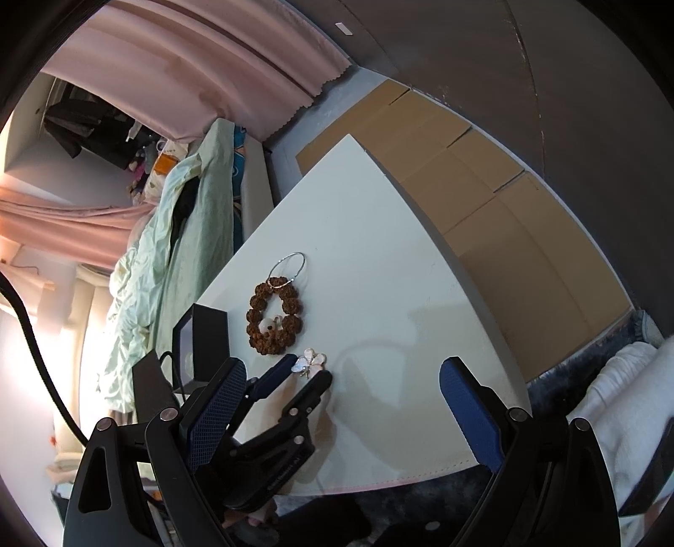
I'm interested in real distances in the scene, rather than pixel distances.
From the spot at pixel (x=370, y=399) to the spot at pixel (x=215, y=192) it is 834 millimetres.
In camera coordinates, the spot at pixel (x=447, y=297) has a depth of 164 millimetres.
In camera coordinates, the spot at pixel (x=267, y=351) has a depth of 262 millimetres.
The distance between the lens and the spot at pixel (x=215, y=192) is 758 millimetres.
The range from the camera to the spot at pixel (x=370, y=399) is 183 millimetres.
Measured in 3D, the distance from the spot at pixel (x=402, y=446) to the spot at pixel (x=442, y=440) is 31 millimetres.
